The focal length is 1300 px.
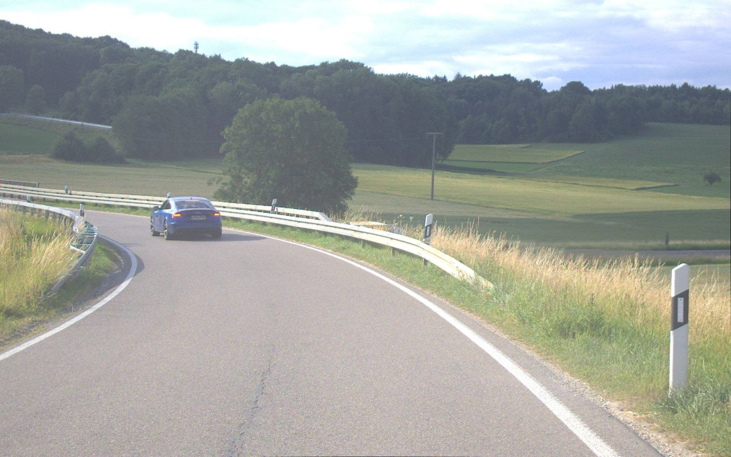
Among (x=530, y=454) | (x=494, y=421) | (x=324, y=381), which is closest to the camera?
(x=530, y=454)

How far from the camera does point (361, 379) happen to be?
11177 millimetres

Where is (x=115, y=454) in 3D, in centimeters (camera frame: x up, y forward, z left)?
(-139, 793, 151)

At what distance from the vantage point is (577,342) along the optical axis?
13.0 m

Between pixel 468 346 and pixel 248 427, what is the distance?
16.7 feet

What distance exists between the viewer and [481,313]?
17333 mm

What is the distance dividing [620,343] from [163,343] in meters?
5.03

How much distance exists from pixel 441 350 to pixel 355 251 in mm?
20116

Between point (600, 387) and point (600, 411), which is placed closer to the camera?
point (600, 411)

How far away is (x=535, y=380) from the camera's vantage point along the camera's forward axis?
11.0 meters

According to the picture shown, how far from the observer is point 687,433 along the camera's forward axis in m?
8.35

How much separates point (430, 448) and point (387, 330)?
24.4ft

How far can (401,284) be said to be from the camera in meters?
22.9

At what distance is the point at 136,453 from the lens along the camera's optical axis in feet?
26.1

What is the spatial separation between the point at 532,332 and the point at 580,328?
1171 mm

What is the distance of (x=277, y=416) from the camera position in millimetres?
9305

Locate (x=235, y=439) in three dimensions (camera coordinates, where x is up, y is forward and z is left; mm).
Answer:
(-1372, 8362, 818)

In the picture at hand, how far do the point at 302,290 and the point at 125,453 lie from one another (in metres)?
14.0

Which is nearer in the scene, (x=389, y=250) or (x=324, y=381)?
(x=324, y=381)

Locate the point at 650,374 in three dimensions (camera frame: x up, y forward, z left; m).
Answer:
(-1.21, 10.53, -2.32)

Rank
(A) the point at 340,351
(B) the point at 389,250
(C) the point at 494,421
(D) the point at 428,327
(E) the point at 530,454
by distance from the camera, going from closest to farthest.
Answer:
(E) the point at 530,454, (C) the point at 494,421, (A) the point at 340,351, (D) the point at 428,327, (B) the point at 389,250

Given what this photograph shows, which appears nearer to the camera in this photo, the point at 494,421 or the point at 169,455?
the point at 169,455

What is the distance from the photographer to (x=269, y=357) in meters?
13.0
